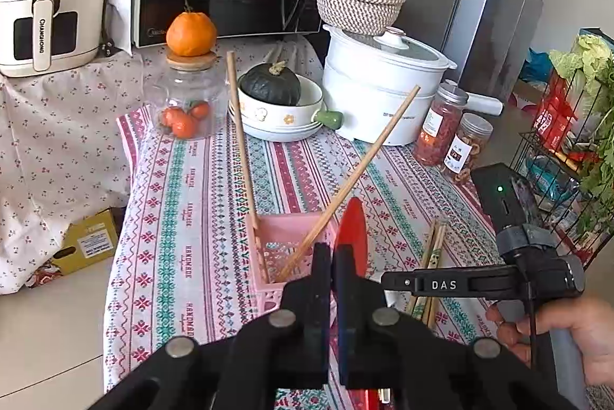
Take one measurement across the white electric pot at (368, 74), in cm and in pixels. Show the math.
True size ≈ 20.5 cm
Edges: (322, 84), (438, 88)
Size in pixels = √((438 − 322)² + (88 − 84)²) = 116 px
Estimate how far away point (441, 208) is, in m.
0.489
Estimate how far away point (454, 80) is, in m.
0.733
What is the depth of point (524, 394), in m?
0.046
